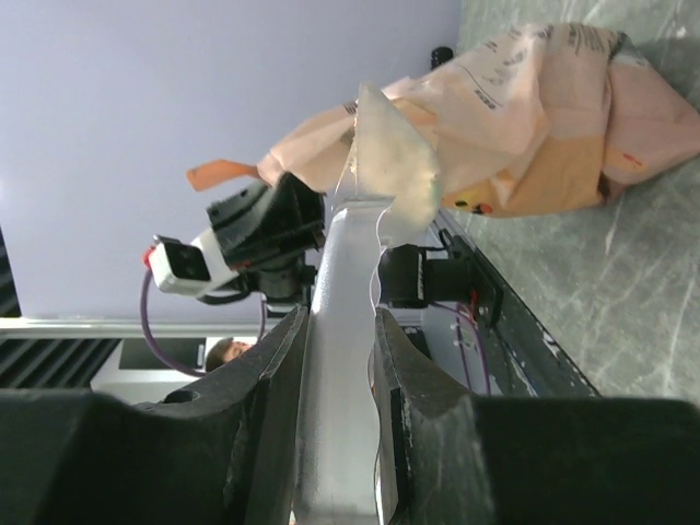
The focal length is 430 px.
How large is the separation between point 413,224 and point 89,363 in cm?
385.6

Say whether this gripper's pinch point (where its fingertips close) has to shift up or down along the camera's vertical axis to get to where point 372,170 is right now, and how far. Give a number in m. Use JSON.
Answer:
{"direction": "up", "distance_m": 0.057}

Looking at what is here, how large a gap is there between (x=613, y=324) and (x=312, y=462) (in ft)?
0.958

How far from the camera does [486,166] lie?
250 mm

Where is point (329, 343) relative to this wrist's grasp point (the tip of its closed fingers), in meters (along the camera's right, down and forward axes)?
(-0.003, 0.007, -0.017)

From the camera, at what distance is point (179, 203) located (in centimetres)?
84.3

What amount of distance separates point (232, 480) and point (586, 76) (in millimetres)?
288

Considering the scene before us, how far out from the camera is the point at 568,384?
0.378m

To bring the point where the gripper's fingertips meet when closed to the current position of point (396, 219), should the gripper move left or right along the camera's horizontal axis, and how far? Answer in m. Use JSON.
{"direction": "right", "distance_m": 0.023}

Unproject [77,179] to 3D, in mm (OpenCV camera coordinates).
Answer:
(-537, -154, 813)

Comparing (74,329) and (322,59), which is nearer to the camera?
(322,59)

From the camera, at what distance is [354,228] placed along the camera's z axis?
0.163 metres

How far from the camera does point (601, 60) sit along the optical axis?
258 mm

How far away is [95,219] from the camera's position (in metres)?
0.846

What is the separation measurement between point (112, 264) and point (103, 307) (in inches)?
4.41

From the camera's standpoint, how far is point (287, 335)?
11.1cm

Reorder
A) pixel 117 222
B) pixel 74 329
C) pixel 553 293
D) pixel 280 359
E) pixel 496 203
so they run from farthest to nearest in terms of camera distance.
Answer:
pixel 74 329
pixel 117 222
pixel 553 293
pixel 496 203
pixel 280 359

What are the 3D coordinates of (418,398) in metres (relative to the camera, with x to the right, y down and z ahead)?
(0.010, 0.023, 0.071)

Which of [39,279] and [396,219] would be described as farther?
[39,279]

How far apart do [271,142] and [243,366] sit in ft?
2.532

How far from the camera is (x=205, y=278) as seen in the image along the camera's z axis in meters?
0.394

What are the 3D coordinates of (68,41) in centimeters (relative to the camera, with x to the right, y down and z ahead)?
(-49.0, -37.1, 72.0)

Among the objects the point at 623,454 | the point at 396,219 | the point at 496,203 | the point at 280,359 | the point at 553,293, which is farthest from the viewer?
the point at 553,293

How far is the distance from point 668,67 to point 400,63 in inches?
22.13

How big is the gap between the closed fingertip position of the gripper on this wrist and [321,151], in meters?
0.161

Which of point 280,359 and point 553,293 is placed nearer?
point 280,359

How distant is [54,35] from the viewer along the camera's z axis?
71.5 cm
